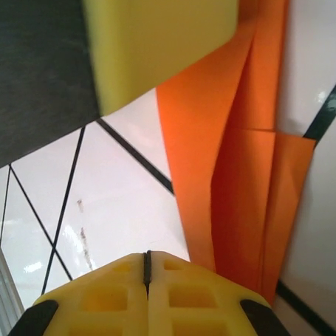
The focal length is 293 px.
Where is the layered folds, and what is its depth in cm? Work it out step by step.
Location: (237, 174)
Edge pixels: (168, 157), (300, 136)
Size in the image = √((300 - 168)² + (157 - 136)²) = 134 px
Real size ≈ 4.2 cm
Depth = focal length · real size / size in the image = 293 · 4.2 / 134 = 9.2 cm
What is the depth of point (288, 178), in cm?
7.5
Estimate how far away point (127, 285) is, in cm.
7.0
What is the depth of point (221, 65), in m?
0.084
